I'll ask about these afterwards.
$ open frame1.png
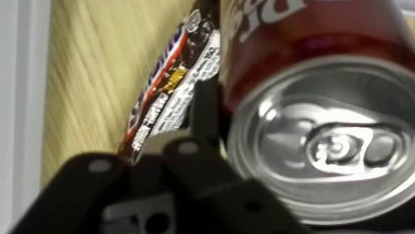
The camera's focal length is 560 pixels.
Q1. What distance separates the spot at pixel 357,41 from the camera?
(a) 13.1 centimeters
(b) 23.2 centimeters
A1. (a) 13.1 centimeters

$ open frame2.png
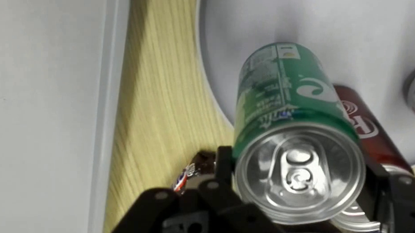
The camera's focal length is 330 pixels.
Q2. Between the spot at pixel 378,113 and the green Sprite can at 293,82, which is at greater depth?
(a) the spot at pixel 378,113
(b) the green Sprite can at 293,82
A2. (a) the spot at pixel 378,113

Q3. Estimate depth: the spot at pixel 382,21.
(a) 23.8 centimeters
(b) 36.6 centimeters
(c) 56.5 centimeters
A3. (a) 23.8 centimeters

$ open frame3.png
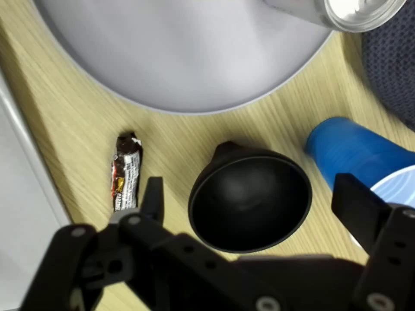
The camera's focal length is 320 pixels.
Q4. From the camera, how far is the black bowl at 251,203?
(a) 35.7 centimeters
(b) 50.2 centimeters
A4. (a) 35.7 centimeters

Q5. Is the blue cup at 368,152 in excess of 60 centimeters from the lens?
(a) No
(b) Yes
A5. (a) No

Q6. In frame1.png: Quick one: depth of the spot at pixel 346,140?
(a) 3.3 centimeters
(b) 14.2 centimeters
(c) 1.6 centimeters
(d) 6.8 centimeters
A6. (b) 14.2 centimeters

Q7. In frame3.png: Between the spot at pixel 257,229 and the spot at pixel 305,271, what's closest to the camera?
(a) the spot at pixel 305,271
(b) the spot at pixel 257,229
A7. (a) the spot at pixel 305,271

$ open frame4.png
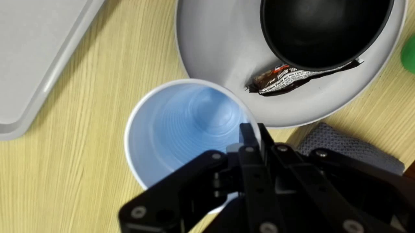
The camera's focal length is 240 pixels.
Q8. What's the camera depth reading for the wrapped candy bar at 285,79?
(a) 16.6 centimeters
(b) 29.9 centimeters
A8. (b) 29.9 centimeters

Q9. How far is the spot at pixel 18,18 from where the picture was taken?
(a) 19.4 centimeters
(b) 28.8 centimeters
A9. (b) 28.8 centimeters

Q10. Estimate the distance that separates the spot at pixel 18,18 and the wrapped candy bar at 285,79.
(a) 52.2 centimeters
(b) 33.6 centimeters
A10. (b) 33.6 centimeters

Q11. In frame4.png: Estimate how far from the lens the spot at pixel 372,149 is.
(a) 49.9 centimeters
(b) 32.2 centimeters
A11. (b) 32.2 centimeters

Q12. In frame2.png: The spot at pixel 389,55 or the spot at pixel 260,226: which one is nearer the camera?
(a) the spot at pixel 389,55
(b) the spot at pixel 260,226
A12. (b) the spot at pixel 260,226

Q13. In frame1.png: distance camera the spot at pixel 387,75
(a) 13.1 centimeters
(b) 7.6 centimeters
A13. (a) 13.1 centimeters

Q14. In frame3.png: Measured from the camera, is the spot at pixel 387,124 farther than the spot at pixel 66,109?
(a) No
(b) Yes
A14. (b) Yes

